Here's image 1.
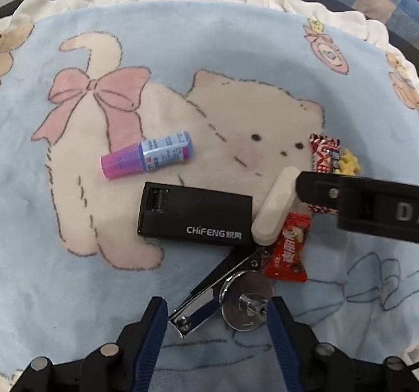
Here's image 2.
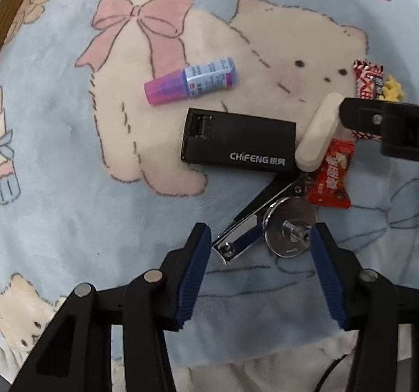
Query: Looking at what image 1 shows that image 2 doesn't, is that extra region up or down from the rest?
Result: up
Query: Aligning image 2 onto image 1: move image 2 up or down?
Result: down
